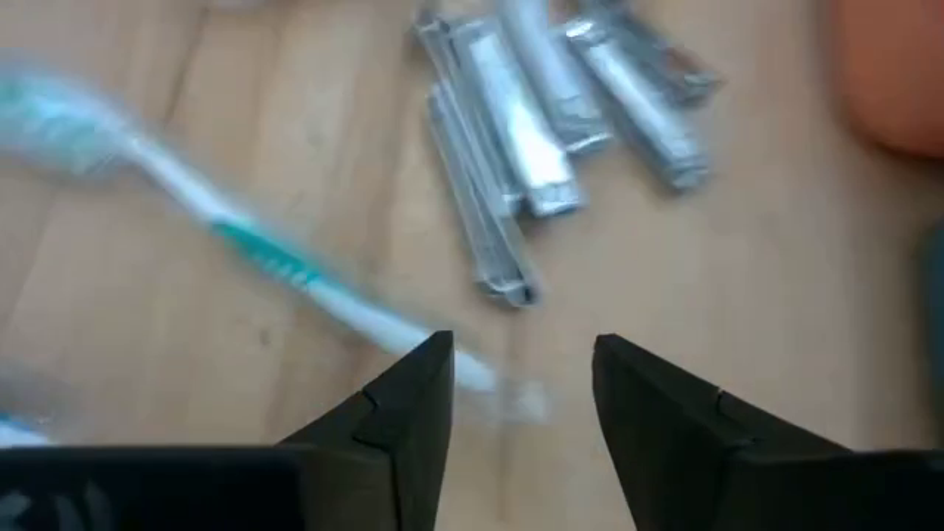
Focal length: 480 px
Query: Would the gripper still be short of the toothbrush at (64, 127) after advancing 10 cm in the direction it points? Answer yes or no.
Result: No.
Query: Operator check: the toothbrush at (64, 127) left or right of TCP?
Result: left
